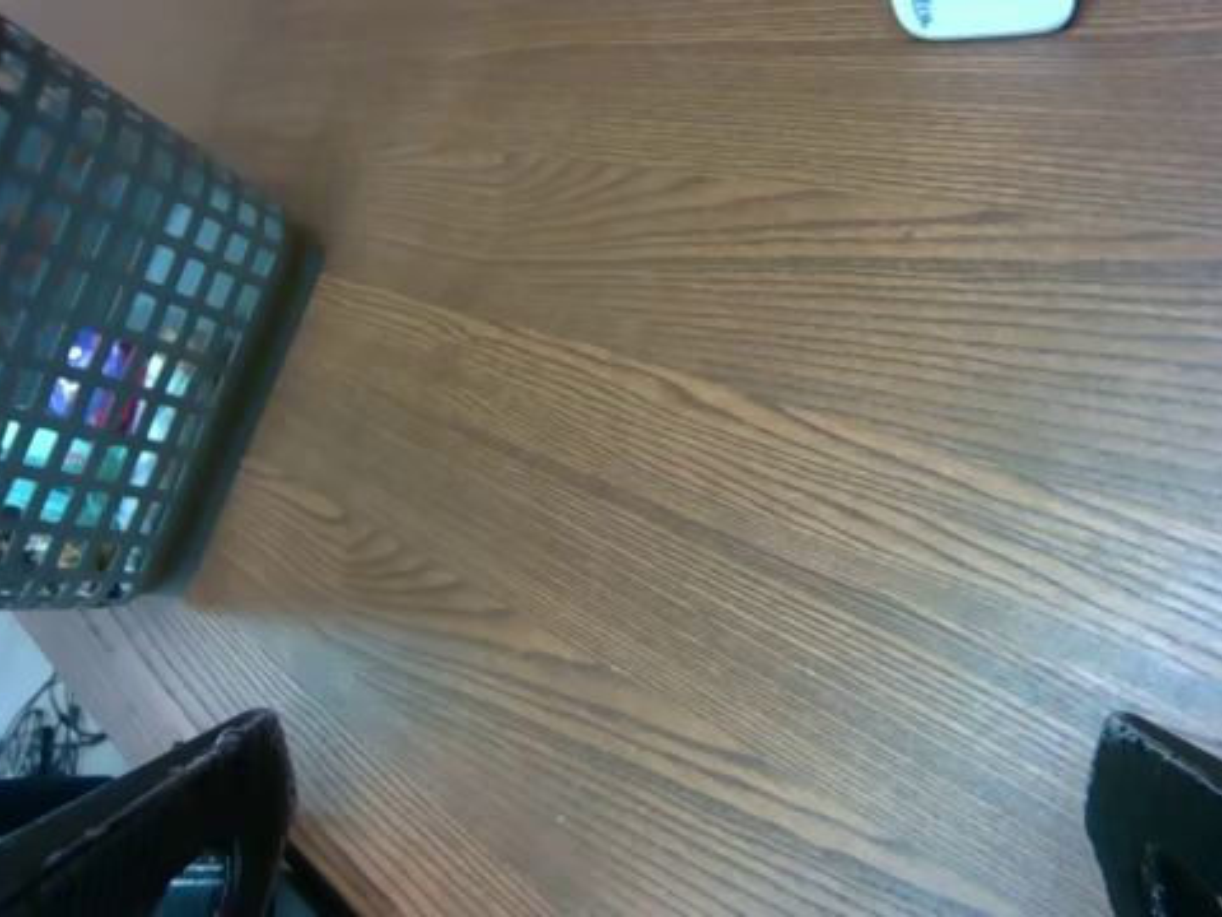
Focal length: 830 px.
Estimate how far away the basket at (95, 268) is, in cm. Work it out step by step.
Actual size ~ 36.9 cm
Edges: (99, 82), (99, 604)
Size in pixels = 604 - 82 = 522 px
Distance = focal length * actual size / size in pixels = 830 * 36.9 / 522 = 58.7 cm
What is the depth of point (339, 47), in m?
0.78
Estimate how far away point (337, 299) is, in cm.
66.8
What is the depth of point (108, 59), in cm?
111.5
